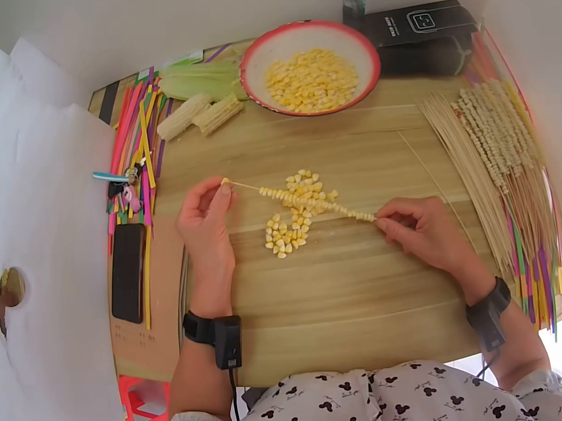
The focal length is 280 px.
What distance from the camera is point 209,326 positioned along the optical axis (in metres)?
0.307

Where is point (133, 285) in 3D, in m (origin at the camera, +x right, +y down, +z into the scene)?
(-0.237, 0.115, 0.388)

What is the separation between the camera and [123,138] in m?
0.451

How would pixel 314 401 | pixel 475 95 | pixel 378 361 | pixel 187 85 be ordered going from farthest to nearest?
pixel 187 85 > pixel 475 95 > pixel 378 361 > pixel 314 401

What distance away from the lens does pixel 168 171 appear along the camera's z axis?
0.440m

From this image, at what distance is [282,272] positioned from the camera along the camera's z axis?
37.1 centimetres

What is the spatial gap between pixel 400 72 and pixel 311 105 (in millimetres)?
174

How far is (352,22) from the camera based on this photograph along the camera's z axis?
0.425 m

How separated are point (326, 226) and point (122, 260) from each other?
33.0cm

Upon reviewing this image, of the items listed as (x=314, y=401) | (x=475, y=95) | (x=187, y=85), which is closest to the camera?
(x=314, y=401)

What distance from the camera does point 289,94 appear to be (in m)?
0.415

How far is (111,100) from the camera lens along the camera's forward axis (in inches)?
20.15

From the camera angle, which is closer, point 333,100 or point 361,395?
point 361,395

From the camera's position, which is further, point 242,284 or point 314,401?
point 242,284

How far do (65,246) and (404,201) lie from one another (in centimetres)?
48.6

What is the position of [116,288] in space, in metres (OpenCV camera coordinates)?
(-0.277, 0.125, 0.396)

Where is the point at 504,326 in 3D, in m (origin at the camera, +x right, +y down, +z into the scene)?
(0.273, 0.136, 0.236)

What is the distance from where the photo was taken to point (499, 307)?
251mm

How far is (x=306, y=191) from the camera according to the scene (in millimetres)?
387

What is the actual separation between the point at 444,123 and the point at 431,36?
0.478 ft

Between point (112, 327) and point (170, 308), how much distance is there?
0.470 ft

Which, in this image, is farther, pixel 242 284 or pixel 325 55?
pixel 325 55

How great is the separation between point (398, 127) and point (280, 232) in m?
0.242
